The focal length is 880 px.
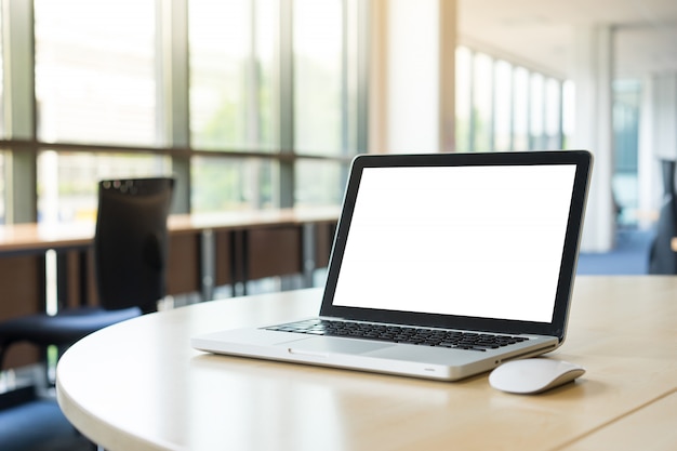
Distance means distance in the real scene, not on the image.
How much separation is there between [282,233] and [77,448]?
8.52ft

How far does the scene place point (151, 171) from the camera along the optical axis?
213 inches

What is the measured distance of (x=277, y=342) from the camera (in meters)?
1.02

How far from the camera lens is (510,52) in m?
12.6

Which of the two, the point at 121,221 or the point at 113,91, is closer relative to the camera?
the point at 121,221

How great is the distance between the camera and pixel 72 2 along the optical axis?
15.9 feet

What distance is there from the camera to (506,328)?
106 cm

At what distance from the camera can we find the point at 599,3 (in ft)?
31.8

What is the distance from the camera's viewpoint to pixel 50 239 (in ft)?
10.6

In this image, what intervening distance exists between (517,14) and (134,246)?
7735mm

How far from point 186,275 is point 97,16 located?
1575 mm

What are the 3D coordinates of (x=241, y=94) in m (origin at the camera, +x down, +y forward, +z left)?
(-0.93, 6.25, 0.69)

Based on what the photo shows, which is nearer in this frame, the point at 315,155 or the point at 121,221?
the point at 121,221

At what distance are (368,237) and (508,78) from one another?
484 inches

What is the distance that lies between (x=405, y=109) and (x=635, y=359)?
6403 millimetres

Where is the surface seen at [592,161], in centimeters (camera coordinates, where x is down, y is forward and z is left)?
(-8, 108, -31)

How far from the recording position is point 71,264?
414cm

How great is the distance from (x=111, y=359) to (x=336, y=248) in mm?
358

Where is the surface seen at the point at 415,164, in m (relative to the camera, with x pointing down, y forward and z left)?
(-0.08, 1.22, -0.11)

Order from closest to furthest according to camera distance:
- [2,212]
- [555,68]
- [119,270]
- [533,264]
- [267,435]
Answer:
[267,435] → [533,264] → [119,270] → [2,212] → [555,68]

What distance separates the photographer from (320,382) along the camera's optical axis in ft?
2.94

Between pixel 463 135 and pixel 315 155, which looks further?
pixel 463 135

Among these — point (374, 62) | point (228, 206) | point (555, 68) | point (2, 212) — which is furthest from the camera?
point (555, 68)
